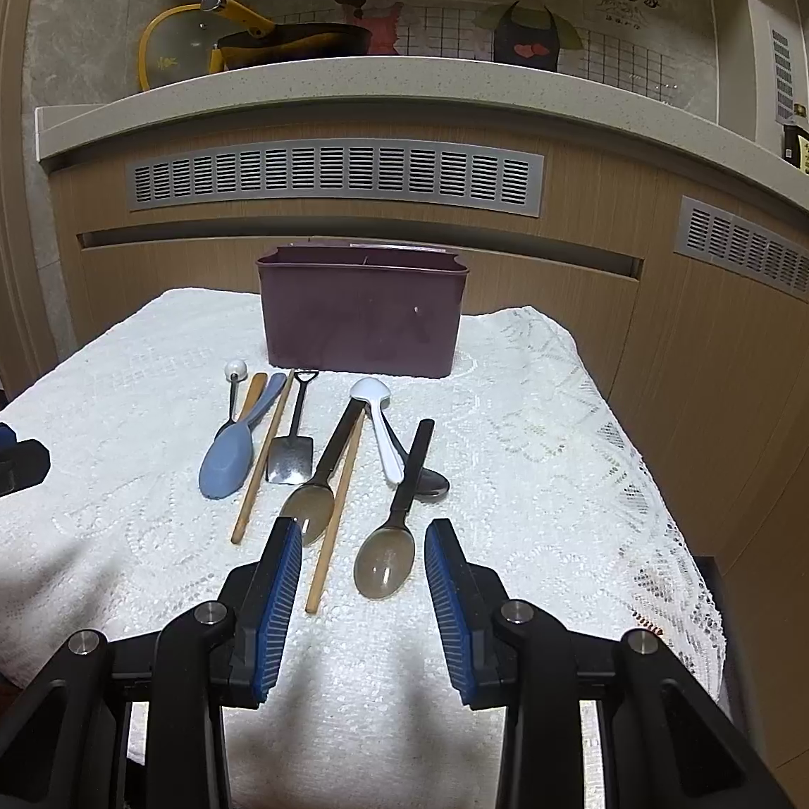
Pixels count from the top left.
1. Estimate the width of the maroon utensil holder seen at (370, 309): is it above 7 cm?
yep
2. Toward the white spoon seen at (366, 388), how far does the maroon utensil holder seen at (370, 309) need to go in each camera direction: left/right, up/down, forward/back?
left by 0.4 cm, down by 7.1 cm and back by 0.1 cm
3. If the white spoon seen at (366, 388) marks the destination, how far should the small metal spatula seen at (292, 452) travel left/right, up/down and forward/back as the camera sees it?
right by 5.4 cm, up by 5.0 cm and forward by 6.5 cm
